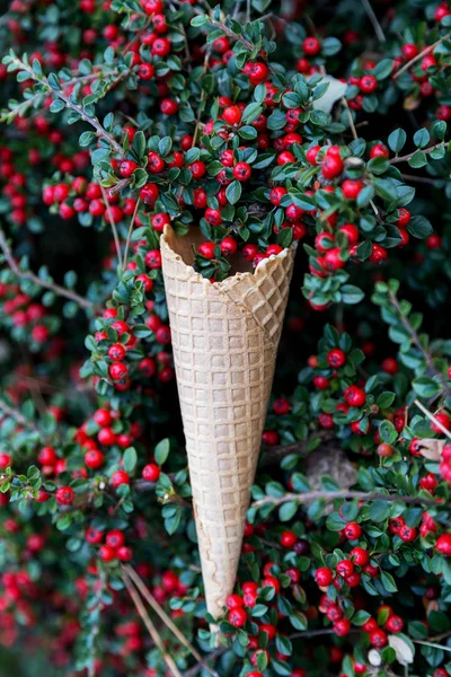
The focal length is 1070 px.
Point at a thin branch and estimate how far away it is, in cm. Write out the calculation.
Location: (343, 494)
Opposite edges: (255, 501), (440, 501)
Span in the image = 440 - 255 = 185 px
True span: about 7.0 cm
Distance = focal length * true span / span in the image = 1070 * 7.0 / 185 = 40.5 cm
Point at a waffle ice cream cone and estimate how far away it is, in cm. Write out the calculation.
Location: (222, 393)
Opposite edges: (199, 237), (215, 616)
Span in the image = sqrt((215 - 199)^2 + (616 - 237)^2) = 379 px
True span: about 15.9 cm
Distance = focal length * true span / span in the image = 1070 * 15.9 / 379 = 44.9 cm
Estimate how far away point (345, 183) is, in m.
0.395
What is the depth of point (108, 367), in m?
0.480
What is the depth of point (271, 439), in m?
0.505
